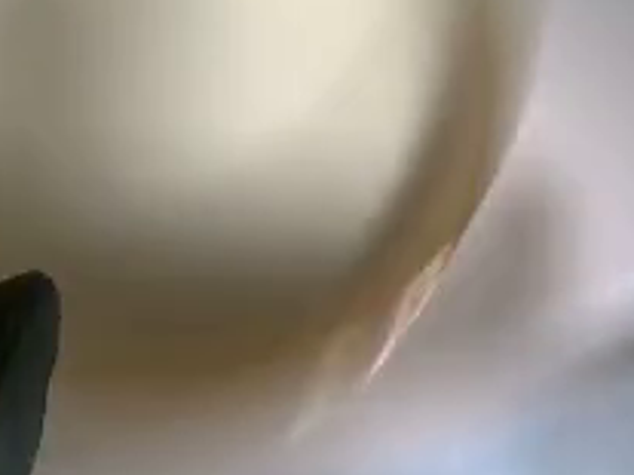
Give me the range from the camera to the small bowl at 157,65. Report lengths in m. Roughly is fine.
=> 0.22 meters
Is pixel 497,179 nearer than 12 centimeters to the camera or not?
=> No
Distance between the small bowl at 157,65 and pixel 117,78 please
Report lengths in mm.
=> 9 millimeters
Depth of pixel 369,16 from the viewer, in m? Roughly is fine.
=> 0.22 meters
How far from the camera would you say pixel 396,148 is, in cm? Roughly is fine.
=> 21 centimeters
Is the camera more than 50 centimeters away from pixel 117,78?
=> No
